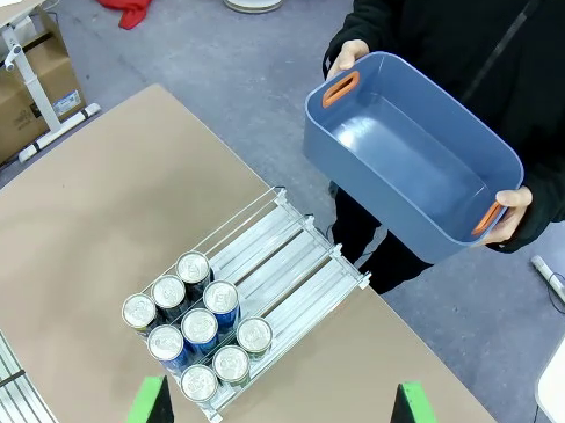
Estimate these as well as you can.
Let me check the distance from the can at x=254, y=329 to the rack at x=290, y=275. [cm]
19.9 cm

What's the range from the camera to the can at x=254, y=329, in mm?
584 mm

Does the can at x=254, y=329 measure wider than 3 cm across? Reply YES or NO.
YES

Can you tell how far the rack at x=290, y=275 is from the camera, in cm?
75.9 cm

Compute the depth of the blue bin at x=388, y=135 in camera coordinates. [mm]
603 mm

